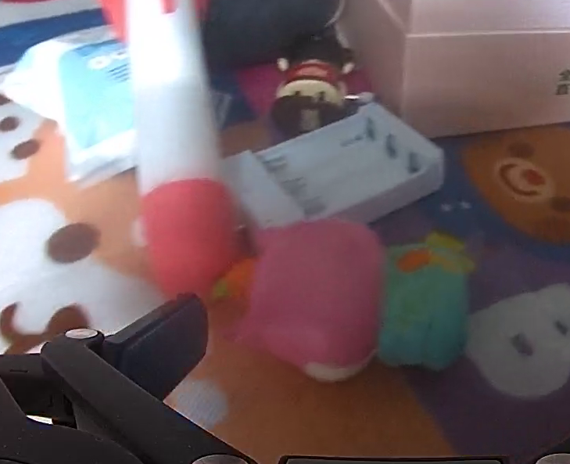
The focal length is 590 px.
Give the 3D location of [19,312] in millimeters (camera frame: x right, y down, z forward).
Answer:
(-96, 31, 195)

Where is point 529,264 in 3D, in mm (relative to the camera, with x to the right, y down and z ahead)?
(86, 13, 195)

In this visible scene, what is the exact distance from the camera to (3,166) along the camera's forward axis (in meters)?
0.261

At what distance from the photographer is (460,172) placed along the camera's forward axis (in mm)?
236

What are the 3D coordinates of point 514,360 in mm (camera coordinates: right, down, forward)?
(69, 41, 167)

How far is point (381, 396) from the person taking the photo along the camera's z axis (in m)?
0.163

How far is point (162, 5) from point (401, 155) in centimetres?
11.0

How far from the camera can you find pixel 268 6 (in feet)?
0.878

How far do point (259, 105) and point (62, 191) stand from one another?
0.105m

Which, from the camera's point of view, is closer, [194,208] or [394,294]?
[394,294]

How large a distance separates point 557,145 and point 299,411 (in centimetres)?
17.1

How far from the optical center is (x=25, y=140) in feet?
0.906

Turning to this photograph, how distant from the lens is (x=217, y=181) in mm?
189

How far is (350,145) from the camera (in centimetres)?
23.7

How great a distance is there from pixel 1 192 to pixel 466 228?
0.662 feet

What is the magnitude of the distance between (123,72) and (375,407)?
0.160 metres

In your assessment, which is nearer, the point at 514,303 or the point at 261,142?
the point at 514,303

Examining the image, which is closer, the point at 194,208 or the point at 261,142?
the point at 194,208

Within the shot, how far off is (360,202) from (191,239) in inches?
2.50

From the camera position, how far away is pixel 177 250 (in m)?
0.180

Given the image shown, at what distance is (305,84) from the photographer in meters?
0.248

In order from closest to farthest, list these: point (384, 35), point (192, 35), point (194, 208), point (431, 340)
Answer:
point (431, 340)
point (194, 208)
point (192, 35)
point (384, 35)

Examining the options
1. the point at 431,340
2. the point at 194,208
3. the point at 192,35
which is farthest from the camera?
the point at 192,35
